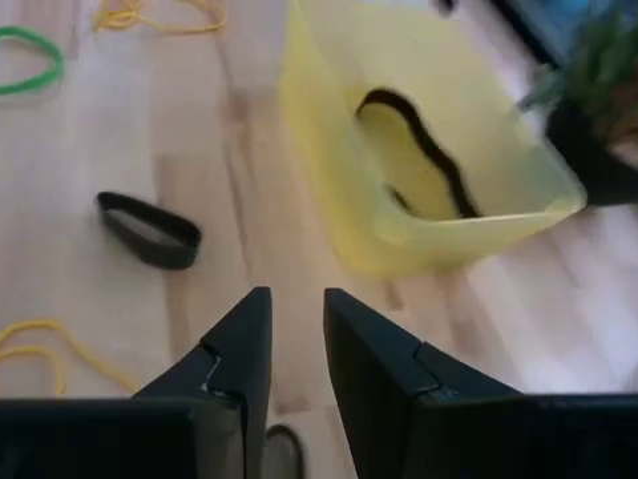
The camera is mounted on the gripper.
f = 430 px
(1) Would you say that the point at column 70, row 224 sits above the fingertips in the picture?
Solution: Yes.
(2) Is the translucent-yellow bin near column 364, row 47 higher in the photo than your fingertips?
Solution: Yes.
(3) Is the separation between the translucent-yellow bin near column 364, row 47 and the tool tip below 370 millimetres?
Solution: Yes.
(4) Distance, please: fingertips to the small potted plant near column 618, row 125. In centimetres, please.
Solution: The distance from the fingertips to the small potted plant near column 618, row 125 is 30.1 centimetres.
